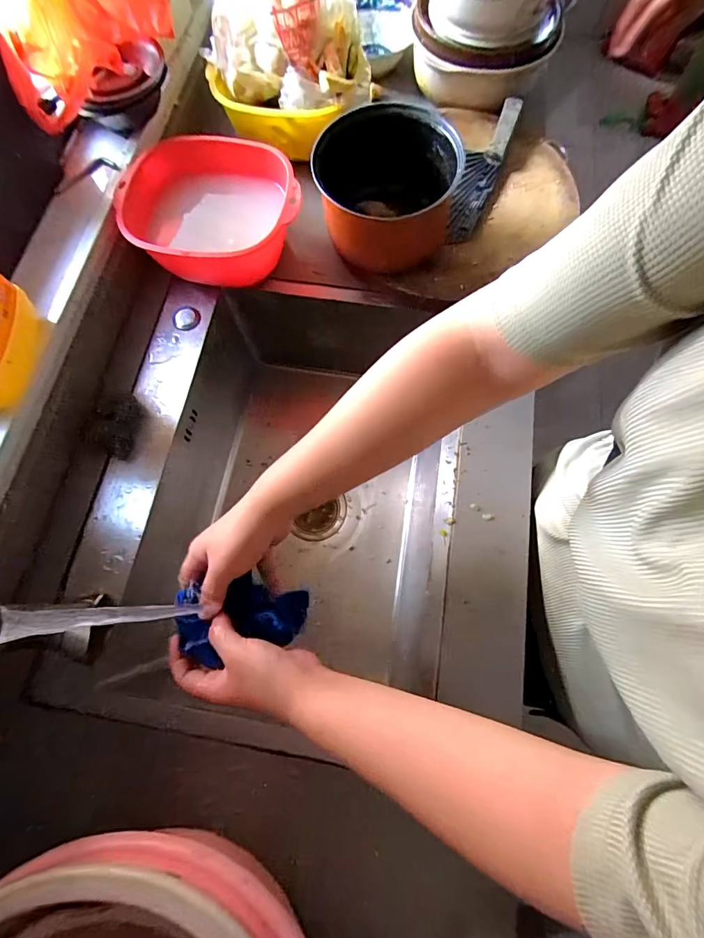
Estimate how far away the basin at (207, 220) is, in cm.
58.9
